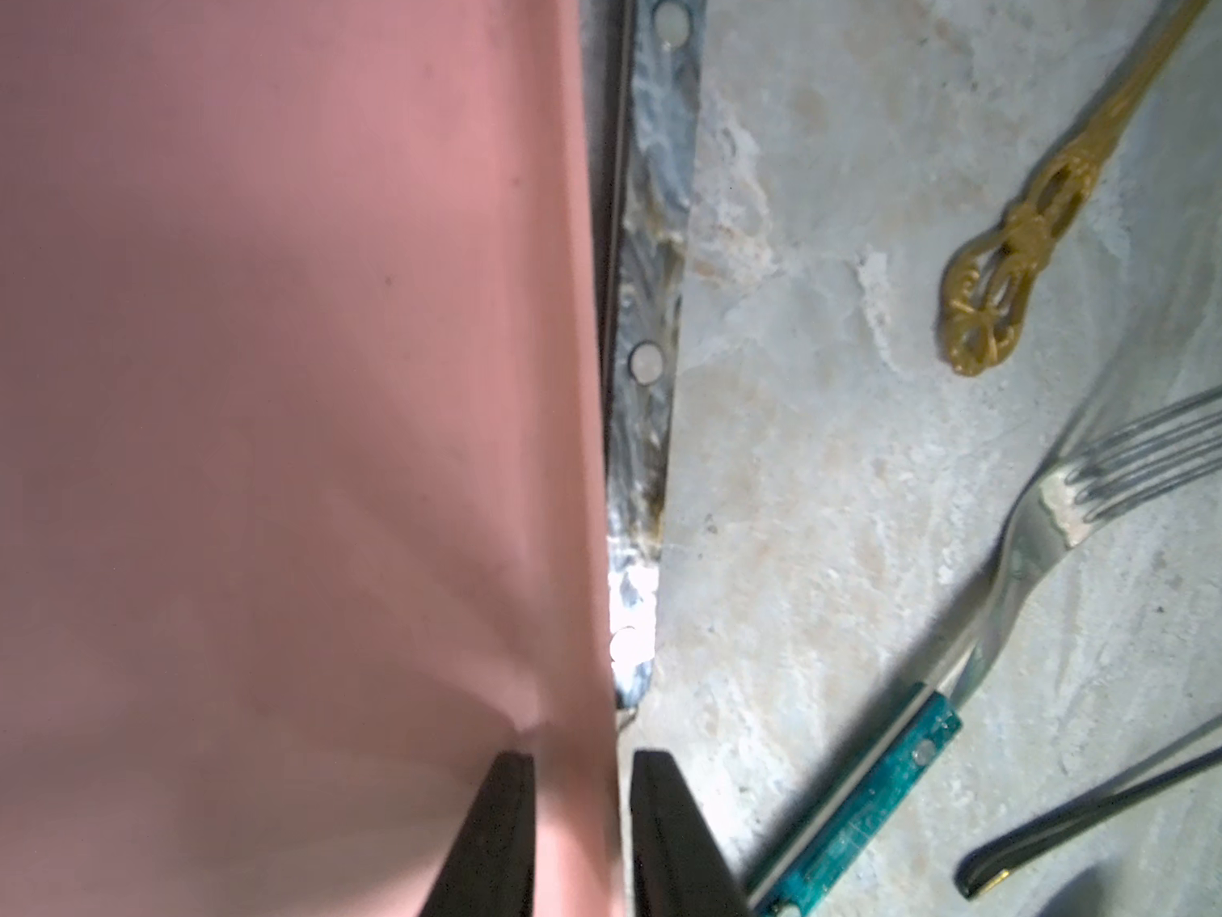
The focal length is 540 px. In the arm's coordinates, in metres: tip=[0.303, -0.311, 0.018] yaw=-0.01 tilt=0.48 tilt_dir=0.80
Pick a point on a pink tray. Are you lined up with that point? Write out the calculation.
Pink tray: pixel (211, 594)
Spot straight below the gripper: (584, 772)
Gap right in the picture ≈ -0.056 m
Gap up in the picture ≈ 0.034 m
Picture right, in the arm's axes = (cos(yaw), sin(yaw)) = (cos(-0.01), sin(-0.01)) = (1.000, -0.010)
Picture up, in the arm's axes = (-sin(yaw), cos(yaw)) = (0.010, 1.000)
Move = gap right × picture right + gap up × picture up = -0.056 × (1.000, -0.010) + 0.034 × (0.010, 1.000) = (-0.056, 0.035) m
New position = tip + move = (0.303, -0.311) + (-0.056, 0.035) = (0.247, -0.276) m
Length of the move = √((-0.056)² + 0.035²) = 0.066 m
Lined up (within 0.02 m)? 0.066 ≥ 0.02, so no
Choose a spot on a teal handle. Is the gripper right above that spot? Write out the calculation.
Teal handle: pixel (847, 830)
Spot straight below the gripper: (584, 772)
Gap right in the picture ≈ 0.070 m
Gap up in the picture ≈ -0.037 m
Picture right, in the arm's axes = (cos(yaw), sin(yaw)) = (cos(-0.01), sin(-0.01)) = (1.000, -0.010)
Picture up, in the arm's axes = (-sin(yaw), cos(yaw)) = (0.010, 1.000)
Move = gap right × picture right + gap up × picture up = 0.070 × (1.000, -0.010) + (-0.037) × (0.010, 1.000) = (0.070, -0.038) m
New position = tip + move = (0.303, -0.311) + (0.070, -0.038) = (0.373, -0.349) m
Length of the move = √(0.070² + (-0.038)²) = 0.080 m
Lined up (within 0.02 m)? 0.080 ≥ 0.02, so no
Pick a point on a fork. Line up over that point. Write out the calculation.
Fork: pixel (1214, 429)
Spot straight below the gripper: (584, 772)
Gap right in the picture ≈ 0.211 m
Gap up in the picture ≈ 0.049 m
Picture right, in the arm's axes = (cos(yaw), sin(yaw)) = (cos(-0.01), sin(-0.01)) = (1.000, -0.010)
Picture up, in the arm's axes = (-sin(yaw), cos(yaw)) = (0.010, 1.000)
Move = gap right × picture right + gap up × picture up = 0.211 × (1.000, -0.010) + 0.049 × (0.010, 1.000) = (0.211, 0.047) m
New position = tip + move = (0.303, -0.311) + (0.211, 0.047) = (0.514, -0.264) m
Length of the move = √(0.211² + 0.047²) = 0.216 m
Lined up already (within 0.02 m)? 0.216 ≥ 0.02, so no
